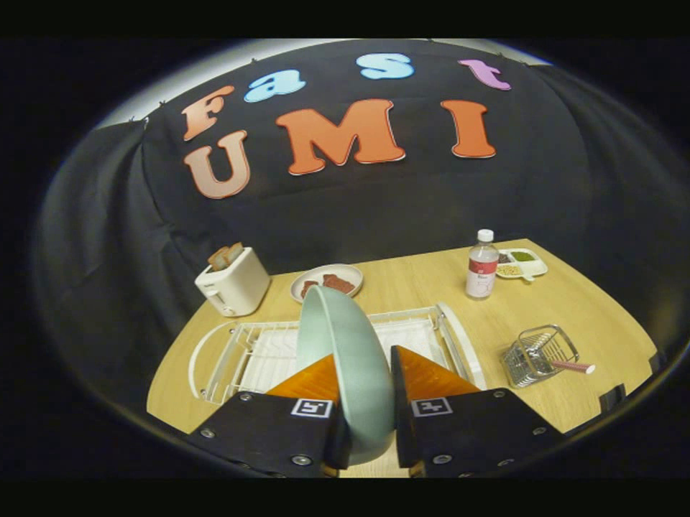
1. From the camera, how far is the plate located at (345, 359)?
roughly 9.5 centimeters
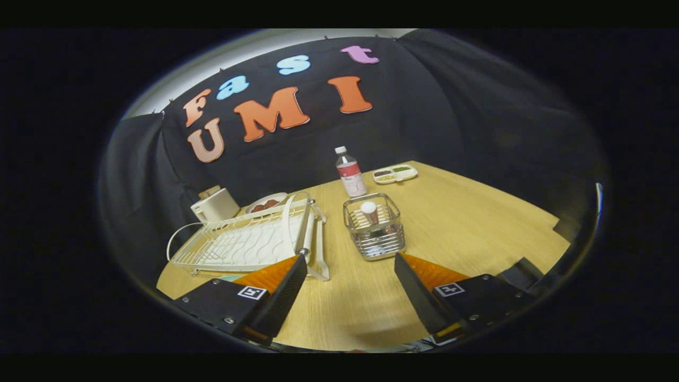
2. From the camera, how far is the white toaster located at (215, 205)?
roughly 56.6 centimeters
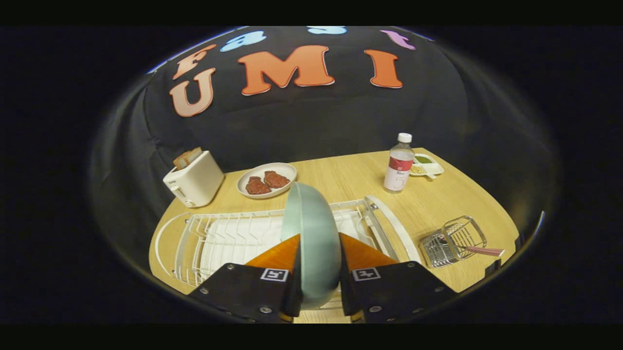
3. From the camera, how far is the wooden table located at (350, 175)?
roughly 48.3 centimeters
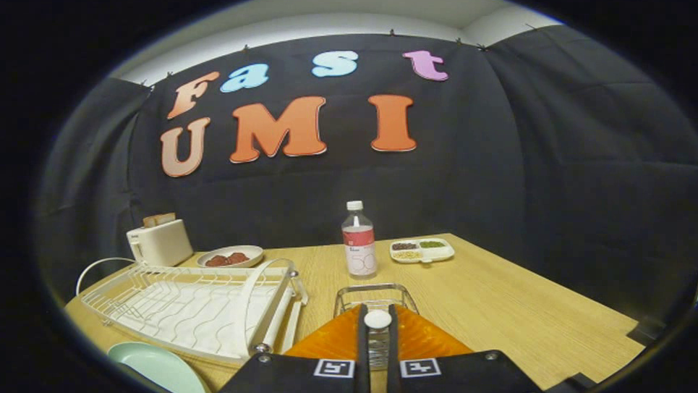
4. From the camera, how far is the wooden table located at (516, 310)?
roughly 22.2 centimeters
